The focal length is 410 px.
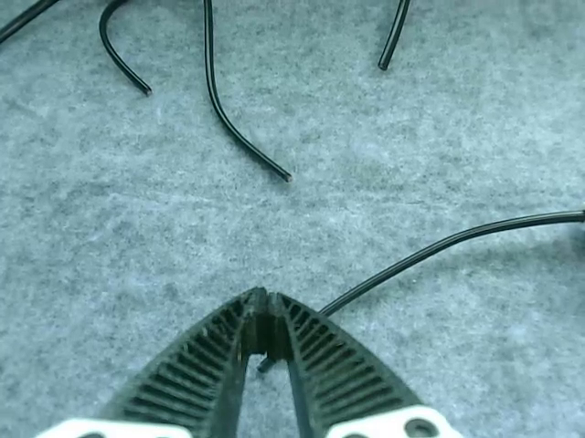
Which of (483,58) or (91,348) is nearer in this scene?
(91,348)

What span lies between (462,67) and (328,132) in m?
0.075

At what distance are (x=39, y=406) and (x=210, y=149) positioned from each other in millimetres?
118

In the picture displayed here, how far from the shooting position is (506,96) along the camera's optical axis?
191mm

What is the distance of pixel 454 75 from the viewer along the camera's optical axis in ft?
0.650

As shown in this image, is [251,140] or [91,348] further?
[251,140]

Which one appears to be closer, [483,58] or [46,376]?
[46,376]

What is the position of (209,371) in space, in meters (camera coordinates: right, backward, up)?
(-0.020, -0.089, -0.033)

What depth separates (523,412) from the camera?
0.135m

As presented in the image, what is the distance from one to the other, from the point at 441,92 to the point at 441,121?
1.7 cm

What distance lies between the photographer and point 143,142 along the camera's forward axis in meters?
0.190

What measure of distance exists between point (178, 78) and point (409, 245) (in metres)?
0.140

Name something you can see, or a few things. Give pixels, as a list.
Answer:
- black cord (439, 247)

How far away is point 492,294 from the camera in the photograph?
0.498 feet

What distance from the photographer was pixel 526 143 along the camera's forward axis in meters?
0.180

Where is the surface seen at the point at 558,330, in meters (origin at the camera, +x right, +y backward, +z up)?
(0.089, -0.145, -0.039)

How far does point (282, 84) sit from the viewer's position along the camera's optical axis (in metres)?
0.202

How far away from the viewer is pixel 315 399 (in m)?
0.083
